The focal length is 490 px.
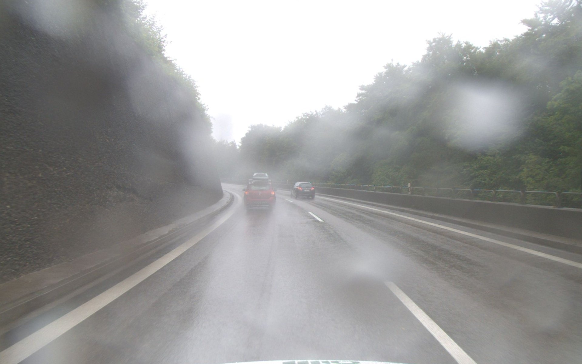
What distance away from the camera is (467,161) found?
120 feet

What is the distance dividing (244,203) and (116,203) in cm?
1355

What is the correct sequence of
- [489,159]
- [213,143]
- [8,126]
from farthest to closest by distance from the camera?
[213,143], [489,159], [8,126]

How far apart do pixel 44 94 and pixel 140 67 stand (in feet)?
29.8

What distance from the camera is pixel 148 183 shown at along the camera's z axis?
1473 cm

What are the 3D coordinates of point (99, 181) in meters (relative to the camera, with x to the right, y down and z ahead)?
(-4.28, 0.04, 10.68)

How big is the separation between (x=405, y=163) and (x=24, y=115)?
5138 cm

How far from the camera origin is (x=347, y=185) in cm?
6481

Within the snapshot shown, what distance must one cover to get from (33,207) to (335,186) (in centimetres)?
5841

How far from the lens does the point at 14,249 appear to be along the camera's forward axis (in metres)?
6.89

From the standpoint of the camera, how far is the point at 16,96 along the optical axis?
807cm

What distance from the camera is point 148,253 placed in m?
10.5

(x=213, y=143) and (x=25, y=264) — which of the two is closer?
(x=25, y=264)

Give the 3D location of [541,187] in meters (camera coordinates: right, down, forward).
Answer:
(12.88, 0.43, 25.68)

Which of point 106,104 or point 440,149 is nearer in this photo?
point 106,104

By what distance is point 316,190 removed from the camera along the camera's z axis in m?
43.7

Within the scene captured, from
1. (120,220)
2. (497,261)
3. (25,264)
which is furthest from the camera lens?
(120,220)

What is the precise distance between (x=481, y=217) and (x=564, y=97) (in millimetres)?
8902

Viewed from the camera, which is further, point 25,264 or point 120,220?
point 120,220

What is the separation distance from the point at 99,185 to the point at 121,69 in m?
5.61

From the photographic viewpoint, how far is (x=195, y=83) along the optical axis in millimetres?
30487

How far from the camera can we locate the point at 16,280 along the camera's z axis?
6.76 m

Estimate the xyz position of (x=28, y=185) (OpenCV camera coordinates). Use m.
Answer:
(-4.26, 0.10, 7.82)
